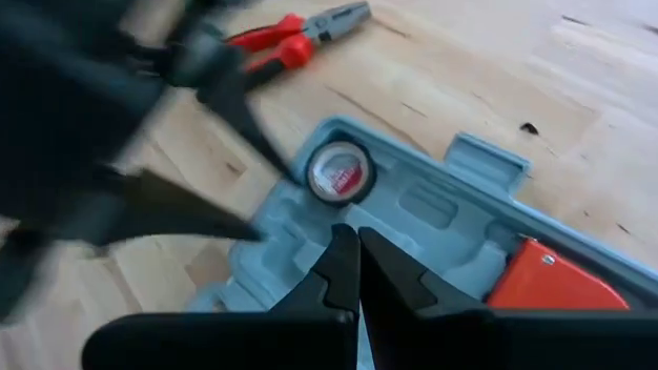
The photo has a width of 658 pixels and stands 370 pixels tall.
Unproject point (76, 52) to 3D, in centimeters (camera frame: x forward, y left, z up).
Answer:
(7.9, 5.9, 3.1)

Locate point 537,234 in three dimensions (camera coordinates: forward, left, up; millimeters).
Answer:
(169, -104, -25)

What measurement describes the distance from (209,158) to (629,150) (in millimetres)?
280

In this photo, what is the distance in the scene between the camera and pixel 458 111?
0.227 metres

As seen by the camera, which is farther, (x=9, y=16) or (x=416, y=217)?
(x=416, y=217)

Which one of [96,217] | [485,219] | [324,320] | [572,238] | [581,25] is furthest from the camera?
[581,25]

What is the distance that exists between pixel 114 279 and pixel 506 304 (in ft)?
0.913

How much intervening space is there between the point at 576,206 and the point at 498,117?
6.9 cm

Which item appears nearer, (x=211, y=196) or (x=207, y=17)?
(x=207, y=17)

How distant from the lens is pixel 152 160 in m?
0.300

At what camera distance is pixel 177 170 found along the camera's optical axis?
0.941 feet

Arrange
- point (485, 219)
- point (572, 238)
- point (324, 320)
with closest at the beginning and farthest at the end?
1. point (324, 320)
2. point (572, 238)
3. point (485, 219)

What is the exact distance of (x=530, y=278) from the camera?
0.157 meters

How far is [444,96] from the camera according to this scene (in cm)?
23.4

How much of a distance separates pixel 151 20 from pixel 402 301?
1.394 feet

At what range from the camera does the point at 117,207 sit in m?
0.134

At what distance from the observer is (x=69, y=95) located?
81mm

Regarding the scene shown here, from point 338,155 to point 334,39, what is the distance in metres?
0.117

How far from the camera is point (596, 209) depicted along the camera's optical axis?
18.3 cm

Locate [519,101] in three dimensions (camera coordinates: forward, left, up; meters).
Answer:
(0.216, -0.121, 0.053)

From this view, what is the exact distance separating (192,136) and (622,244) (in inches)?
11.92

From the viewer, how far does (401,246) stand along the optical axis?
193mm

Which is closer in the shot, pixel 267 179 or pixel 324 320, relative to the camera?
pixel 324 320
